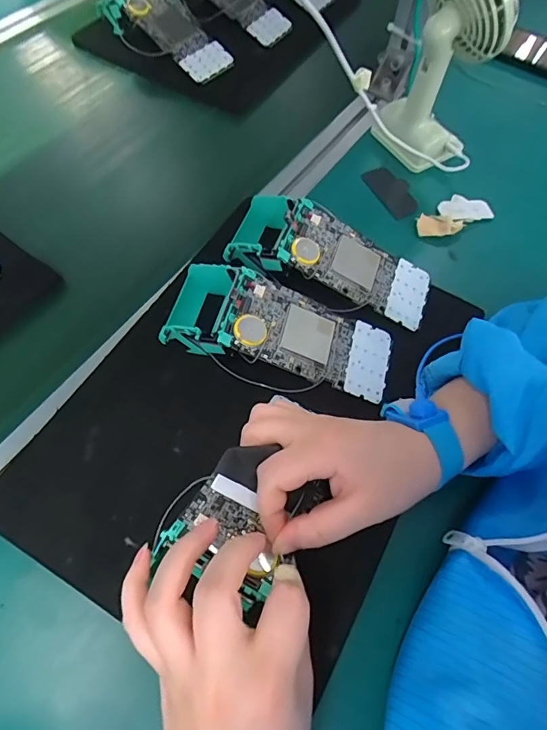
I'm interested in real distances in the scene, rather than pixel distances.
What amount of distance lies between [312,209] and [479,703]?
34.6cm

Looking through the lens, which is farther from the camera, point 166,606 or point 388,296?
point 388,296

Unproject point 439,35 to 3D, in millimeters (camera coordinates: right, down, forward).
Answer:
(142, -281, 385)

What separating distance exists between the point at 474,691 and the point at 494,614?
0.134 feet

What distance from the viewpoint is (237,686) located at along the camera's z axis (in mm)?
199

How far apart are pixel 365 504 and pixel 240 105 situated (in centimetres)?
55.2

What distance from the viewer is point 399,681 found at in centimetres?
24.4

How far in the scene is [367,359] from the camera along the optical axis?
1.197 ft

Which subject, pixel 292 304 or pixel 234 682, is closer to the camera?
pixel 234 682

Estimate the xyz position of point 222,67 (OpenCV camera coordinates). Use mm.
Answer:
(-60, -352, 536)

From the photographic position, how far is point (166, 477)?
0.322m

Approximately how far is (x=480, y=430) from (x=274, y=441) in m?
0.134

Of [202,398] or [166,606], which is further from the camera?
[202,398]

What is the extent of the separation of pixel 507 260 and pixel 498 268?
1.9 centimetres

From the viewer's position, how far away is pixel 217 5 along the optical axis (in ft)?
1.807

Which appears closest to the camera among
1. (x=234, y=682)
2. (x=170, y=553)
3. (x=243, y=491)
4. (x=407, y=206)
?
(x=234, y=682)

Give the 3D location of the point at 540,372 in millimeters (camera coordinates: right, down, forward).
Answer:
(167, 5, 284)

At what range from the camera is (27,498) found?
1.005 ft

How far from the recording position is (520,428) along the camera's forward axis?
10.87 inches

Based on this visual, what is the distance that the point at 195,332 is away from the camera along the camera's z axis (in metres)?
0.333

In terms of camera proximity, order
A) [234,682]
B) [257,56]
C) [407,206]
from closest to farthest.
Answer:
[234,682] → [407,206] → [257,56]

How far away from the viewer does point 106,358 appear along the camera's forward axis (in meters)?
0.363

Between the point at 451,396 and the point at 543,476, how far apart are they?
0.266ft
